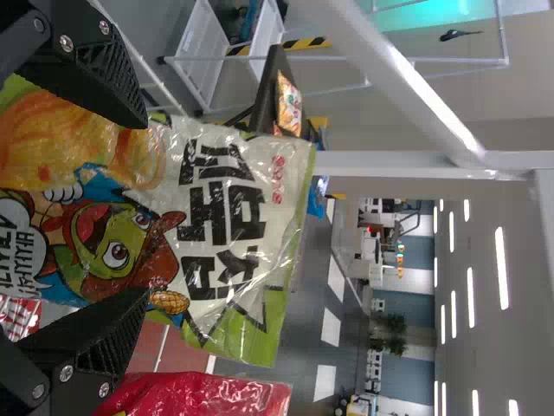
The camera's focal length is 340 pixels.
Tell me the distance between the point at (269, 343) and the point at (149, 237).
A. 0.2 ft B. 0.3 ft
Answer: B.
For the point at (206, 94) and the point at (293, 331), which is farther from the camera?
A. the point at (293, 331) B. the point at (206, 94)
Answer: A.
the depth at the point at (272, 29)?
A. 9.2 ft B. 20.2 ft C. 13.6 ft D. 6.2 ft
Answer: D.
0.3 ft — is the point at (269, 343) closer than that to the camera?
A. No B. Yes
Answer: A.
I'm trying to figure out how much farther back the point at (155, 39) is than the point at (149, 237). Any idea?
A. 20.1 ft B. 8.0 ft C. 5.1 ft D. 12.7 ft
Answer: C.
Estimate the camera's range to the point at (315, 361).
A. 10.9 ft B. 24.3 ft C. 16.3 ft
Answer: C.
Please estimate how far the point at (206, 94) lies from the point at (293, 331).
A. 15.4 ft B. 10.1 ft C. 23.4 ft
Answer: B.
